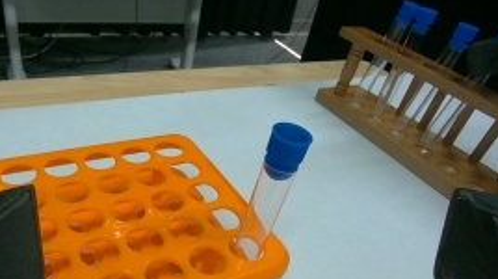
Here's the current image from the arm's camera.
**is the blue-capped test tube seen at <292, 138> thinner than 1.1 inches across
Return JSON.**
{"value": true}

**depth of the blue-capped test tube seen at <292, 138>
[inches] Return JSON.**
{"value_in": 6}

